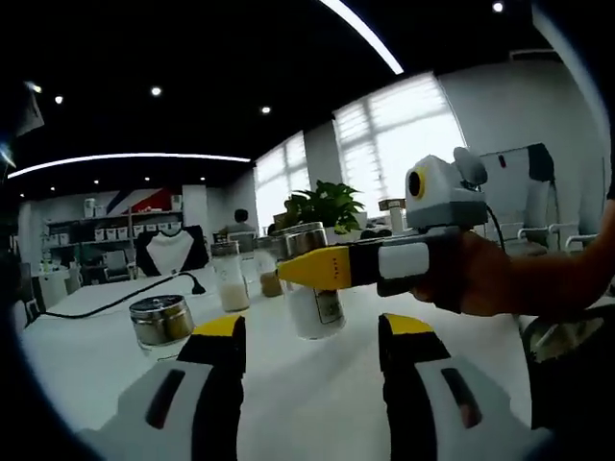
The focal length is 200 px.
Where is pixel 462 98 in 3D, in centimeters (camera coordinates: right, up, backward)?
(171.6, 151.3, -147.7)

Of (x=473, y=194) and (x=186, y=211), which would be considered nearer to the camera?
(x=473, y=194)

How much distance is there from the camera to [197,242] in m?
1.01

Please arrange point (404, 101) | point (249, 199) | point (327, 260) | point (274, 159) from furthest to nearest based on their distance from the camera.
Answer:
1. point (249, 199)
2. point (274, 159)
3. point (404, 101)
4. point (327, 260)

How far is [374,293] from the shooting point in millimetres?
323

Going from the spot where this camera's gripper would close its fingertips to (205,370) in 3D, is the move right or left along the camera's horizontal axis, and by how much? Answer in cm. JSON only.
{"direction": "left", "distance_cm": 4.1}

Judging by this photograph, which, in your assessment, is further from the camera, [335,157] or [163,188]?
[163,188]

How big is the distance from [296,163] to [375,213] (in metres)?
1.74

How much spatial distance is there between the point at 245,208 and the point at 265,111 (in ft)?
8.90

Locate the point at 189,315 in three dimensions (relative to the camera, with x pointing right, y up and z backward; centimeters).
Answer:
(-8.0, -5.5, -10.4)

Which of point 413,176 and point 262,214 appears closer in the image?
point 413,176

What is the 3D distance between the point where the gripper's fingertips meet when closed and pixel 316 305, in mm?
12

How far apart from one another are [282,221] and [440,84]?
248.4cm

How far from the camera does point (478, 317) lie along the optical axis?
0.493 ft

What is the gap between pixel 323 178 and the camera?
117.87 inches

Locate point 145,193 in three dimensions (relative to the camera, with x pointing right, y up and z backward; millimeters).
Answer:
(-4152, 887, -3643)

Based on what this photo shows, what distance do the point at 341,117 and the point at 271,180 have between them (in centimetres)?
193.3

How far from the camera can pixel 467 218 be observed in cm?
12.1

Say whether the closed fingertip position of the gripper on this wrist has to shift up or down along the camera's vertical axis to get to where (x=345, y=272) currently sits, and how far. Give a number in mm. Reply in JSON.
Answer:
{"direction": "up", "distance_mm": 25}

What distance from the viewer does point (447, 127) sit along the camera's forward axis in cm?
173.5

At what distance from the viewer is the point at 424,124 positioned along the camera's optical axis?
1.93m

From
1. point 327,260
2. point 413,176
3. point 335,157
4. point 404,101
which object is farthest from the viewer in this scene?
point 335,157

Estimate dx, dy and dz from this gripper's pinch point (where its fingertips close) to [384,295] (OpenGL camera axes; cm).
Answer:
(5.0, 0.6, -0.2)

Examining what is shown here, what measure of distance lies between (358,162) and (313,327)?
273.4cm

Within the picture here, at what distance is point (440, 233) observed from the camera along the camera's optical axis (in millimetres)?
115

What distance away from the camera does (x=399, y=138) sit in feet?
7.15

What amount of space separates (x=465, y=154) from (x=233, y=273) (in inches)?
13.65
